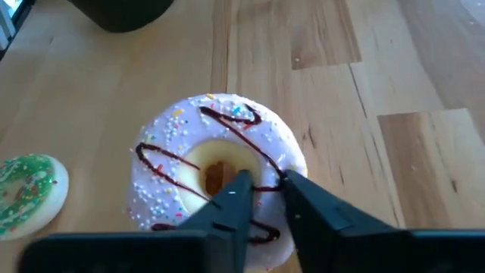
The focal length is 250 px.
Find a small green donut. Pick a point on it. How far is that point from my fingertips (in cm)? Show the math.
Where the fingertips would meet: at (270, 178), depth ≈ 10.9 cm
Small green donut: at (27, 189), depth ≈ 14.3 cm
Ahead = object depth − fingertip depth = 14.3 − 10.9 = 3.4 cm
Right of the fingertips ≈ -13.9 cm
Down from the fingertips ≈ 1.2 cm
Total distance = √(ahead² + right² + down²) = √(3.4² + (-13.9)² + 1.2²) = 14.4 cm
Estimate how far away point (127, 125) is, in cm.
17.3
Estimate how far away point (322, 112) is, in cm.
14.4
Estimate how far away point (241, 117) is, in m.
0.111
